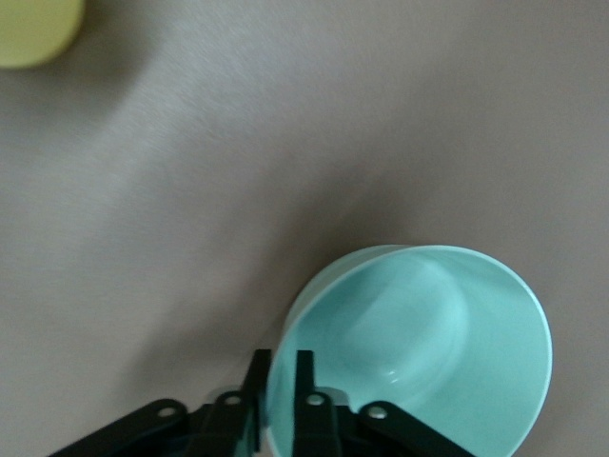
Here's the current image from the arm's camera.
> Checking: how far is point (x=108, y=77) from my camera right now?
13.8 cm
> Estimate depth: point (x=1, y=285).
14.4 cm
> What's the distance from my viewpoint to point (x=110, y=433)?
9.9 cm
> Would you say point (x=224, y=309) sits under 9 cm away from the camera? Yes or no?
no
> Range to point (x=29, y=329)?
15.1 cm
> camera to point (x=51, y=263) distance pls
14.6 cm
